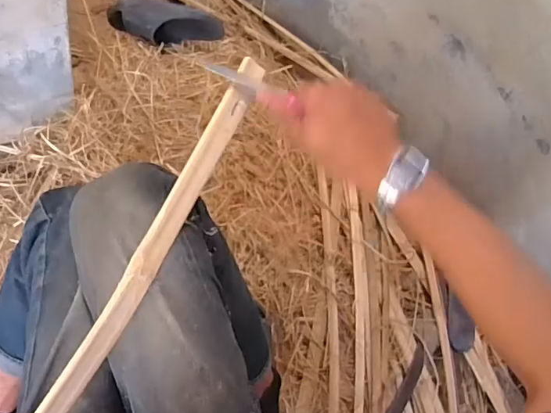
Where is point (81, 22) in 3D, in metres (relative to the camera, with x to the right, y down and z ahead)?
(-0.460, -0.464, 1.071)

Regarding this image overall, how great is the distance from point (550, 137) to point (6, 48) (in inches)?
40.82

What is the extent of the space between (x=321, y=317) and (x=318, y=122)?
57.7 centimetres

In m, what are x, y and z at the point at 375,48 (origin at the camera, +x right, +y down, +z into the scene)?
(0.271, -0.379, 1.155)

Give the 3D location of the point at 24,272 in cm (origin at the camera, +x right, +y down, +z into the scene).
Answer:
(-29.1, 8.2, 51.2)

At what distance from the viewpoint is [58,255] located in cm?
48.9

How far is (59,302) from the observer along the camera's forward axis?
46.5 centimetres

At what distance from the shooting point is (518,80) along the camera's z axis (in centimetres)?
86.7

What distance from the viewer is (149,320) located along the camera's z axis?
1.338 feet

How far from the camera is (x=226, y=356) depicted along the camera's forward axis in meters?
0.450

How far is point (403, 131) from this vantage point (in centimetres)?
120.3

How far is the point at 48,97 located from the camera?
2.829 ft

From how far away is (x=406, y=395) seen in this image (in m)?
0.917

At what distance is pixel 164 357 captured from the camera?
41.0cm
